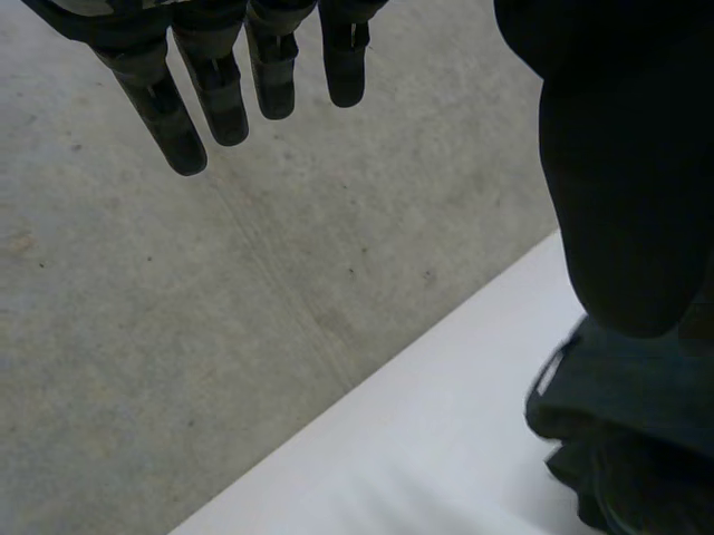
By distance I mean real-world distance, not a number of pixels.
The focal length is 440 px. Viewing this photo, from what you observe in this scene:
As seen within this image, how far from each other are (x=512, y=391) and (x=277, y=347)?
0.350 m

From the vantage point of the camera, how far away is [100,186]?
1.891 ft

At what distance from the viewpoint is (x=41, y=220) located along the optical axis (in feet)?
1.802

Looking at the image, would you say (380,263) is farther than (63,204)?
Yes

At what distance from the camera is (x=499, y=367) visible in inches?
18.22

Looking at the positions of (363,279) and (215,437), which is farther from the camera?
(363,279)

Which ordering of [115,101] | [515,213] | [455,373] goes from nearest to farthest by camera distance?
[455,373], [115,101], [515,213]

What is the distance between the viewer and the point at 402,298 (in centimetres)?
71.5

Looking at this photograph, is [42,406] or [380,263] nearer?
[42,406]

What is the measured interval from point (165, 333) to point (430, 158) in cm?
50.3

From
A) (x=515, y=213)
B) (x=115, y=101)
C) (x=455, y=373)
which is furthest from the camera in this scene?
(x=515, y=213)

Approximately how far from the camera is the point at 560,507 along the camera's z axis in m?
0.261

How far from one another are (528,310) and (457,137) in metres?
0.369

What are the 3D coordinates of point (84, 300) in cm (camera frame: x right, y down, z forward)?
(-35.1, 3.7, 55.7)

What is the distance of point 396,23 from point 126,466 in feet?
2.621

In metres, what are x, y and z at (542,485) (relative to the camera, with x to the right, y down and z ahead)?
(0.121, 0.141, 0.285)

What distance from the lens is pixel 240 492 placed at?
0.556m

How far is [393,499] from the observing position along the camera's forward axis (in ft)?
1.180

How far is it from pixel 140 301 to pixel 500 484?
489 millimetres

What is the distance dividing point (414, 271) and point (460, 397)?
1.003 feet

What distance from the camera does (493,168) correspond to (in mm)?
803

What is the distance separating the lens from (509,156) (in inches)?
32.19

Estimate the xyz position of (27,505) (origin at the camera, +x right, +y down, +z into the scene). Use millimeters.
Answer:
(-393, 279, 518)
